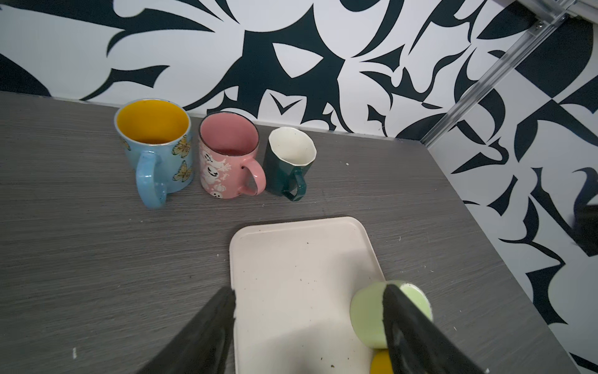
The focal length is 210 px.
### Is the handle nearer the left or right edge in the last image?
left

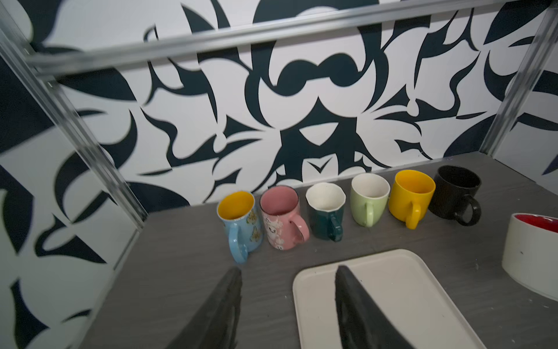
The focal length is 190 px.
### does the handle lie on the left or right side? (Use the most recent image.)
right

